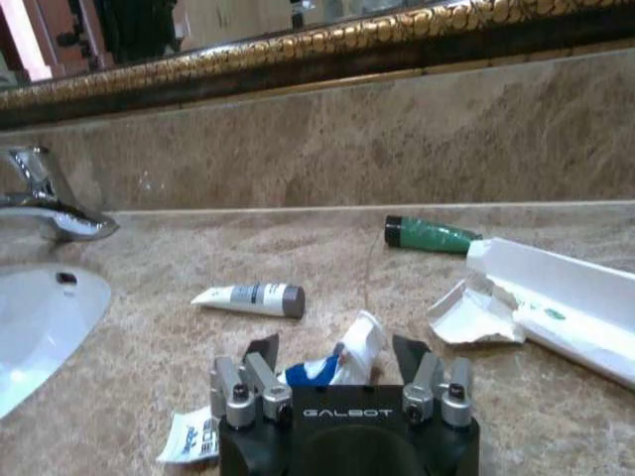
Range to the small packet at (x=190, y=436)? Answer in a sentence. From where the picture was taken, the small packet at (x=190, y=436) is about 208 millimeters away.
which one closer to camera, the crumpled white wrapper at (x=555, y=298) or the small grey-capped tube at (x=249, y=298)? Answer in a sentence. Out of the crumpled white wrapper at (x=555, y=298) and the small grey-capped tube at (x=249, y=298), closest to the camera is the crumpled white wrapper.
What is the depth value of point (x=525, y=261)? Answer in a sentence. The range from the camera to point (x=525, y=261) is 243 millimeters.
Where along the depth axis is point (x=359, y=404), counting from the camera? Answer in a sentence. The camera depth at point (x=359, y=404) is 134 millimeters.
If I'm looking through this camera, how far away is point (x=562, y=278)? Answer in a sentence. Point (x=562, y=278) has a depth from the camera of 227 millimeters.
What's the range from the camera to point (x=375, y=56)? Answer in a sentence. From the lens, point (x=375, y=56) is about 382 millimeters away.
